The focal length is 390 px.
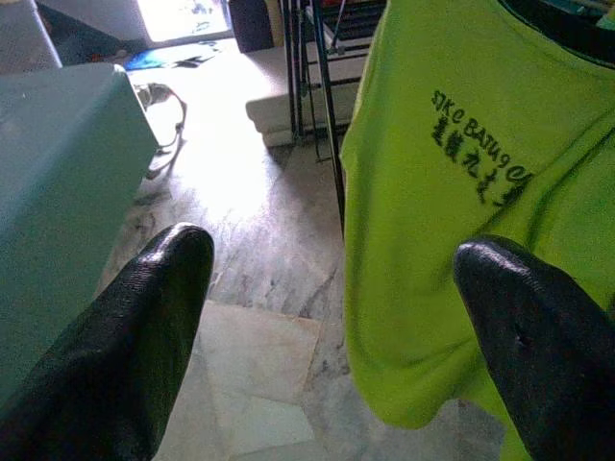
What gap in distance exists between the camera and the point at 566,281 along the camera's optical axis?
2.68 inches

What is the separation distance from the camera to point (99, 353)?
0.06 metres

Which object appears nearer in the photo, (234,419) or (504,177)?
(504,177)

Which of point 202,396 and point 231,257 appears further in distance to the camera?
point 231,257

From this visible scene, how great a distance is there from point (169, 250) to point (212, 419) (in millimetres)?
776

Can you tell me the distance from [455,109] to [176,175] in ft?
4.03

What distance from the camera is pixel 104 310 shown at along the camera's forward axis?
2.49 inches

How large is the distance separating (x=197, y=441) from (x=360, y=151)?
2.046 ft

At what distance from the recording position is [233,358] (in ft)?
2.75

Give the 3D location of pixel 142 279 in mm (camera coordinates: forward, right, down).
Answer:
(71, -30, 9)

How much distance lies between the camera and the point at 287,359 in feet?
2.71

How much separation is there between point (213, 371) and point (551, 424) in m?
0.84

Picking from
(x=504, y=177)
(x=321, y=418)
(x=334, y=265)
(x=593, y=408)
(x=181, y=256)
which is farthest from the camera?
(x=334, y=265)

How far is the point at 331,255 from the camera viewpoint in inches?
40.54

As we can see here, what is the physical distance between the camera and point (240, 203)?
1.24m

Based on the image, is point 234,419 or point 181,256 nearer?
point 181,256

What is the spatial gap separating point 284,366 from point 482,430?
389mm

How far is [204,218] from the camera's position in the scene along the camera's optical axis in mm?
1201

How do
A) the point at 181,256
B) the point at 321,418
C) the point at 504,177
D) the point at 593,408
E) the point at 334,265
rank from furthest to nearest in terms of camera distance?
1. the point at 334,265
2. the point at 321,418
3. the point at 504,177
4. the point at 181,256
5. the point at 593,408

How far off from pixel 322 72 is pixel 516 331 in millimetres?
718

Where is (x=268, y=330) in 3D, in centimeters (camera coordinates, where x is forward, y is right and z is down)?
(88.0, -9.1, 22.8)

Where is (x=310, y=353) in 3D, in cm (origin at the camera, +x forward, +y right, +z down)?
(83.0, 0.5, 26.4)

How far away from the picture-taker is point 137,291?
0.222 ft
